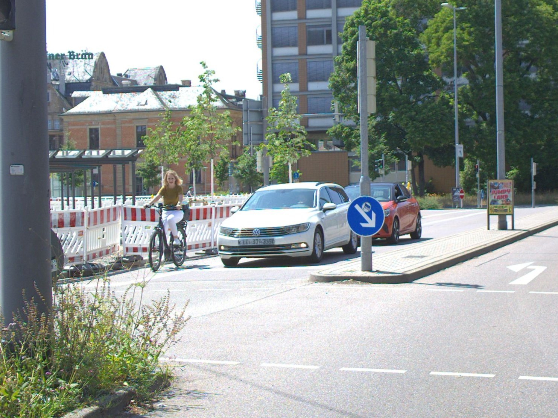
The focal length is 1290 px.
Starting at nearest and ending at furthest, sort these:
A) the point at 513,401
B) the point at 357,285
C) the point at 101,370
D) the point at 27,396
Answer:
the point at 27,396
the point at 101,370
the point at 513,401
the point at 357,285

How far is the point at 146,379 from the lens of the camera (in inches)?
328

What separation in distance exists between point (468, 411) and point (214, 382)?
2.05 meters

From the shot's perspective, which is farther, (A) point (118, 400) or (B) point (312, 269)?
(B) point (312, 269)

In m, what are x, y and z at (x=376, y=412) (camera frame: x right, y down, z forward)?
(0.65, 1.34, 8.55)

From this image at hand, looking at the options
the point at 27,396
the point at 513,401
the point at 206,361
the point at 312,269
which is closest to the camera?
the point at 27,396

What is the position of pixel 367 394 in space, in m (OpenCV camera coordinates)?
(0.64, 1.33, 9.26)

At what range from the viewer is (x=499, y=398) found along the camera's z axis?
9070 mm

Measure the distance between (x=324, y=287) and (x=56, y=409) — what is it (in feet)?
35.4

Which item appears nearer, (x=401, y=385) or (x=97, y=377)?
(x=97, y=377)

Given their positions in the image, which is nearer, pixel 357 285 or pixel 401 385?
pixel 401 385

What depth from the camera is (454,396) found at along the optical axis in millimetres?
9207

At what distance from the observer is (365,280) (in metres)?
18.2

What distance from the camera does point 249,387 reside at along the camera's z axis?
9590 mm

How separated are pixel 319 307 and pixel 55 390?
8.01 meters

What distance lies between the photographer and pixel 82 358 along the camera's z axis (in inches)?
334

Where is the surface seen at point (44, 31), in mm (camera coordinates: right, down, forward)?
(-1542, -1166, 8493)

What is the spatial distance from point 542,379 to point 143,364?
10.6 ft

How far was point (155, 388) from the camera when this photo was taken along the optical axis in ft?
28.2

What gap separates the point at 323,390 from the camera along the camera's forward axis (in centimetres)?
938

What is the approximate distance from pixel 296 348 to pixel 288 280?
26.9 ft

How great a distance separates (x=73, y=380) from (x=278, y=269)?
1425cm

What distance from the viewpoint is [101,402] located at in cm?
822
